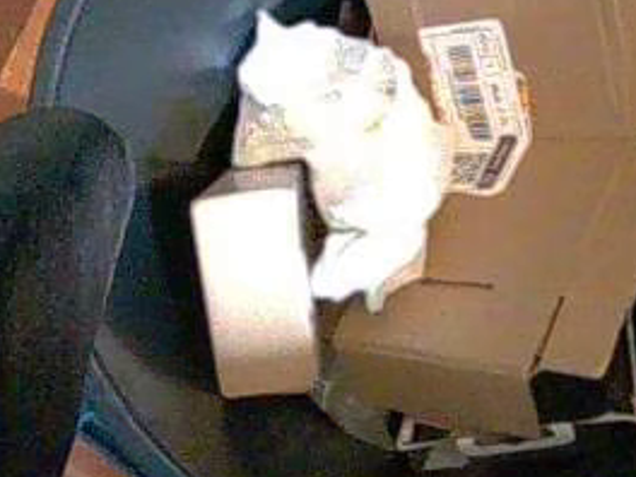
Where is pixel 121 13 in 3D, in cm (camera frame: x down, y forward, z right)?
(-8.3, 36.2, -7.2)

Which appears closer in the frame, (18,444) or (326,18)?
(18,444)

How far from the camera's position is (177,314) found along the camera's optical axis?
411 millimetres

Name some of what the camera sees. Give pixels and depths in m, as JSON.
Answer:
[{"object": "cardboard box", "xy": [528, 148], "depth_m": 0.449}]

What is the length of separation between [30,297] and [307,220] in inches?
13.42

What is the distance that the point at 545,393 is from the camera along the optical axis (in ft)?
1.26

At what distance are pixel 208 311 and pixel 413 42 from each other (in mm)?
170

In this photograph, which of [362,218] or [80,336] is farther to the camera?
[362,218]

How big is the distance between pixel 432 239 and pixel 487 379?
7.8cm

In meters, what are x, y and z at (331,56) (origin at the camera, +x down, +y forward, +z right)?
(-0.089, 0.475, 0.006)

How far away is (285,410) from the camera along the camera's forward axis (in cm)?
43.6

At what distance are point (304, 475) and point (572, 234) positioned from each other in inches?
5.64

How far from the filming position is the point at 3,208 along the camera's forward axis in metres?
0.08

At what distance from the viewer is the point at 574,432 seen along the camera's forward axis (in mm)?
414

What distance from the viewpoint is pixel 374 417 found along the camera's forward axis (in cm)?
44.2

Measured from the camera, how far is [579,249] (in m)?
0.40

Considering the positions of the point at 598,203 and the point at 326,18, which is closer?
the point at 598,203

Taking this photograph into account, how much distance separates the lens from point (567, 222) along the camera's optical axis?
408 mm
